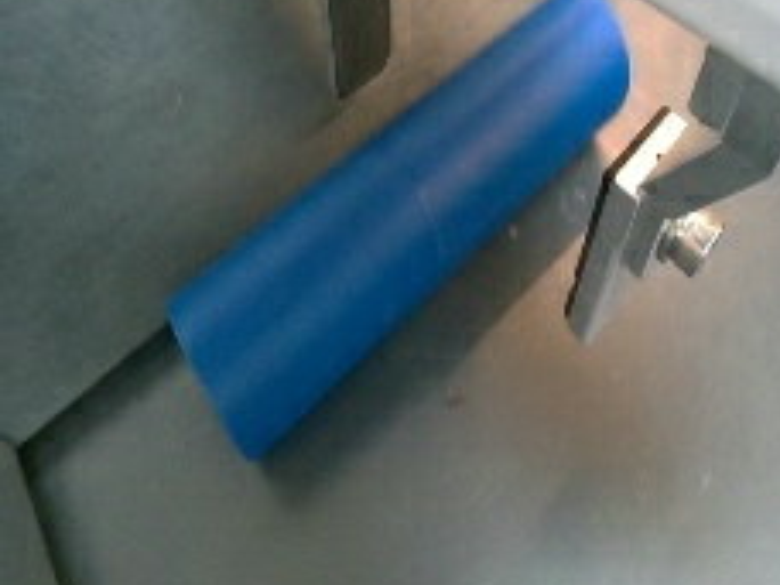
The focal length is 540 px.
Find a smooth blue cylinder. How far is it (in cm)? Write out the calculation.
Location: (285, 316)
Edges: (206, 384), (618, 24)
Size in the image = sqrt((618 - 206)^2 + (384 - 24)^2) = 547 px
True size: about 14.7 cm
Distance from the camera = focal length * true size / size in the image = 540 * 14.7 / 547 = 14.5 cm
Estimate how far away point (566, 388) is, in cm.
16.0
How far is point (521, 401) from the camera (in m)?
0.159
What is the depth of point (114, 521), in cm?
14.9
